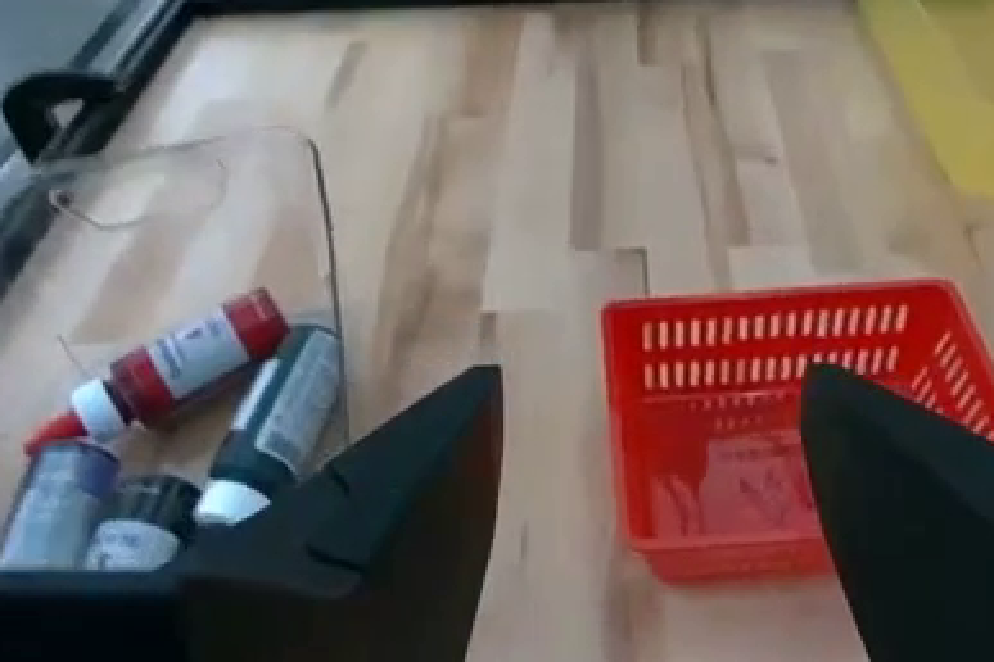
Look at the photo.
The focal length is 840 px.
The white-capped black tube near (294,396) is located 28.8 cm from the end effector's fingertips.
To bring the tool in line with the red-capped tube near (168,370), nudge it left.
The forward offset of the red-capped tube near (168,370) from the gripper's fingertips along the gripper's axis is 23.4 cm.
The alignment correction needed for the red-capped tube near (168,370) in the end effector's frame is 19.8 cm to the left and 12.4 cm down.
